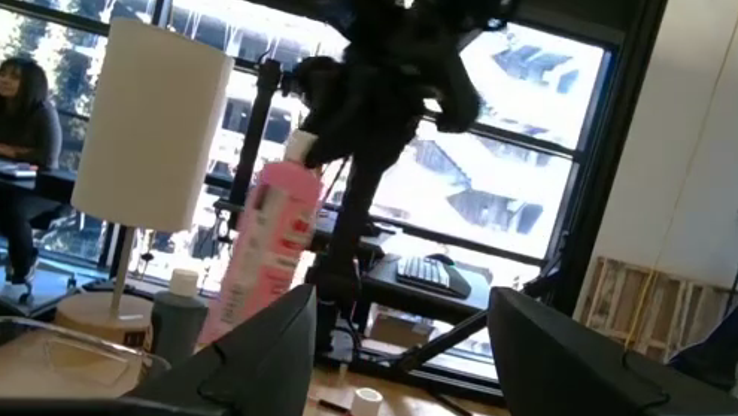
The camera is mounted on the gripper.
[request] Between the spot at pixel 166,42 and the spot at pixel 586,406, how far is it in m? Reply in plain English.
[reply] It comes to 0.62 metres.
[request] Guess how far the spot at pixel 269,105 is from the lens. Report lengths in m. Reply in plain English.
[reply] The depth is 1.29 metres.
[request] Estimate the camera's range to the spot at pixel 166,42. Report lengths in m. Reply in plain English.
[reply] 0.58 metres.
